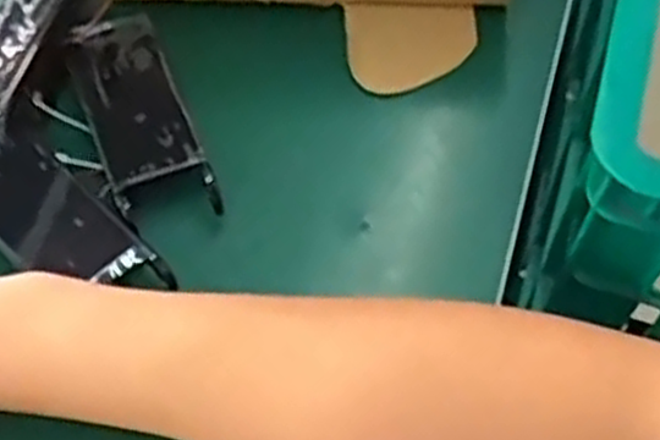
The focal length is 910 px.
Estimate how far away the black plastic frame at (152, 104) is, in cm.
39.4
